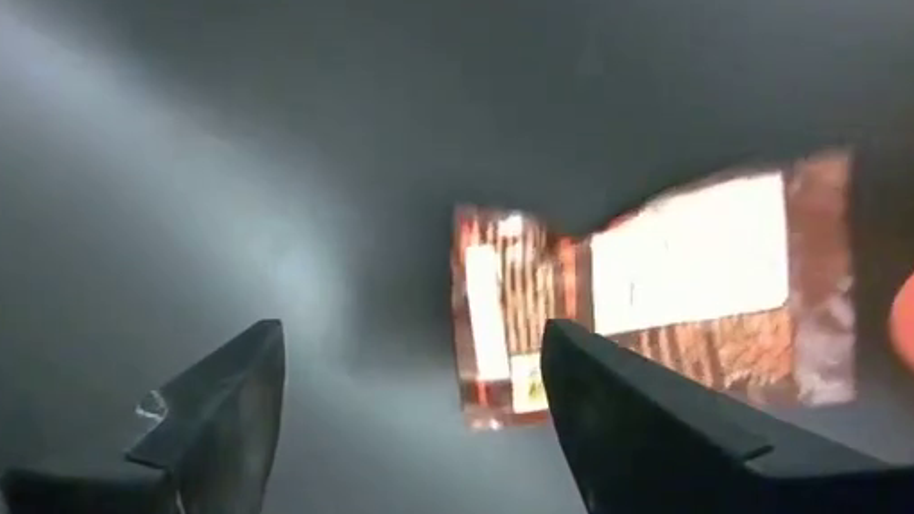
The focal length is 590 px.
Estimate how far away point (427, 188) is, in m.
0.215
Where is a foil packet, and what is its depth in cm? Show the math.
Pixel: (644, 298)
Opposite edges: (452, 304), (852, 276)
Apparent span = √((852 - 452)² + (304 - 276)²) = 401 px
Real span ≈ 13.0 cm
Distance from the camera = focal length × real span / apparent span = 590 × 13.0 / 401 = 19.1 cm
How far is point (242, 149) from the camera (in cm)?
22.8
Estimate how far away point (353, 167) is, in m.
0.220
